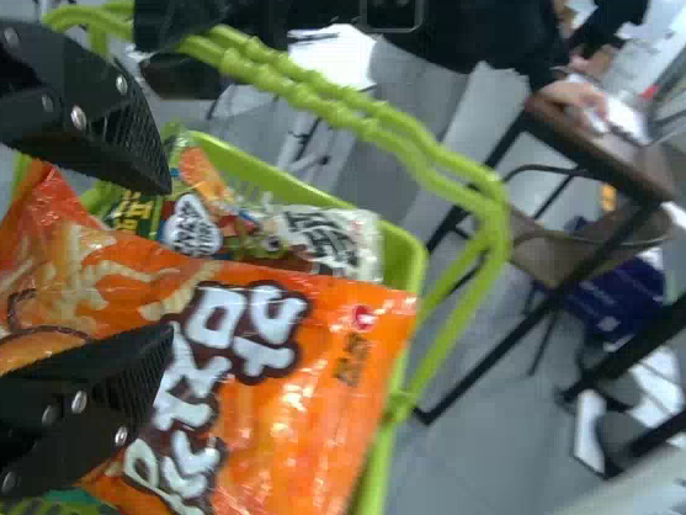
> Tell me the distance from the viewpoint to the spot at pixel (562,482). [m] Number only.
1.59
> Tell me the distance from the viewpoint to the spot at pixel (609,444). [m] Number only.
1.75
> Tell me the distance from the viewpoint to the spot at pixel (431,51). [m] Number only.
1.27
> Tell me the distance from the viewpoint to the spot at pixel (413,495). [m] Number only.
1.34
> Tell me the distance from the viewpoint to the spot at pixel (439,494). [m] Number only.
1.37
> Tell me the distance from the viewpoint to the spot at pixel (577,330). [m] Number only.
2.32
